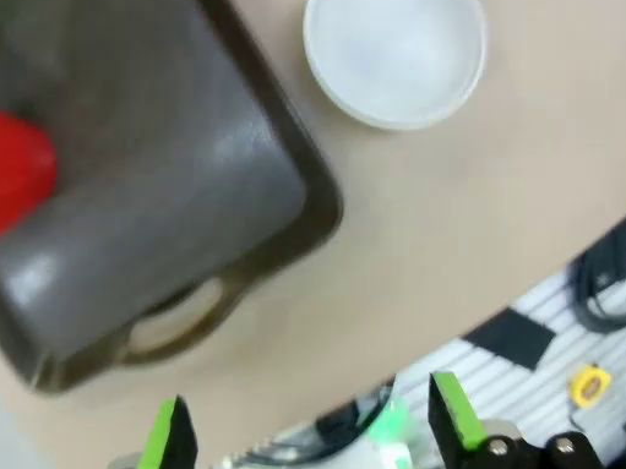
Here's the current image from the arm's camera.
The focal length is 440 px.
[request] Is the spot at (75, 238) at less than 400 millimetres from the camera?
1. Yes 2. No
[reply] 1
[request] Is the spot at (146, 427) at less than 700 millimetres from the camera?
1. No 2. Yes
[reply] 2
[request] Is the spot at (580, 305) at less than 400 millimetres from the camera?
1. Yes 2. No
[reply] 2
[request] Is the spot at (373, 289) at less than 700 millimetres from the camera?
1. Yes 2. No
[reply] 1
